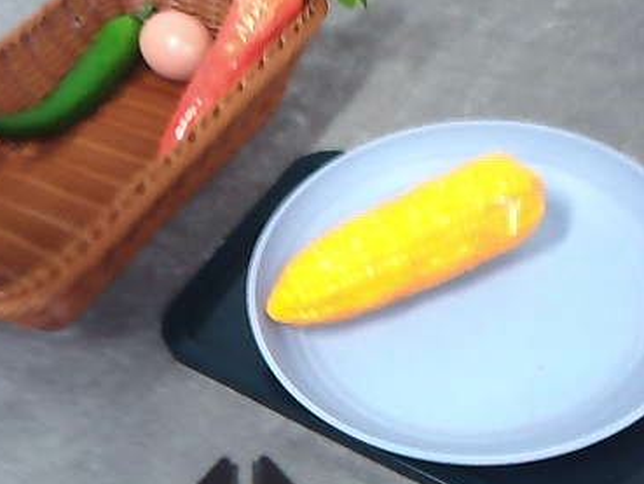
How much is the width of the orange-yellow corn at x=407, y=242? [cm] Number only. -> 4.4
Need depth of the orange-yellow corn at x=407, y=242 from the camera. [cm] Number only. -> 35.1
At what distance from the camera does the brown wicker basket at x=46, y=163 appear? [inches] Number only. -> 20.0
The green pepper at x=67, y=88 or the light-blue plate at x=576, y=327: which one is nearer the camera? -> light-blue plate
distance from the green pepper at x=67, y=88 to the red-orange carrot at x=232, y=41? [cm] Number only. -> 12.5
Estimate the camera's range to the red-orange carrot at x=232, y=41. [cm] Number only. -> 45.3
